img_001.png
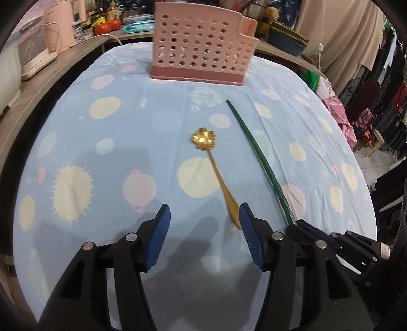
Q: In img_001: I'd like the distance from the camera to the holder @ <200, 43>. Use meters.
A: 0.195 m.
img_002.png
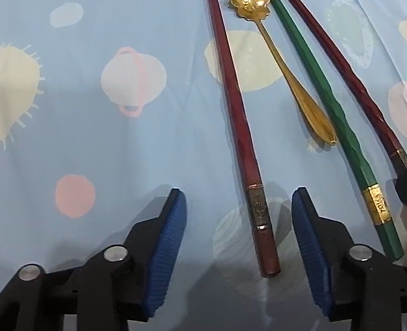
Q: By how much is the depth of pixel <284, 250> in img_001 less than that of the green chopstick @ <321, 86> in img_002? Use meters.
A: 0.093 m.
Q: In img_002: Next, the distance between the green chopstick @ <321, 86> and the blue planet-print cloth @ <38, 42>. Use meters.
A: 0.168 m.
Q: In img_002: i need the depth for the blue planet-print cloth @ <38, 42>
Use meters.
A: 0.153 m.
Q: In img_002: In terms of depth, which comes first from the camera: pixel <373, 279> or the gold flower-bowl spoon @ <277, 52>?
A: Pixel <373, 279>.
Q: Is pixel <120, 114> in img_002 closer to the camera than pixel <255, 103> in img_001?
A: Yep.
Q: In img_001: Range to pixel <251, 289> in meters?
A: 0.107 m.
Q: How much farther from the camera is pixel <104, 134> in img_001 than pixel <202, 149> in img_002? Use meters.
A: 0.027 m.
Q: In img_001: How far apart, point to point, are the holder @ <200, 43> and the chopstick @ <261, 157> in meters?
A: 0.202 m.
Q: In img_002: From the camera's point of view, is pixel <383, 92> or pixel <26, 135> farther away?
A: Pixel <383, 92>.
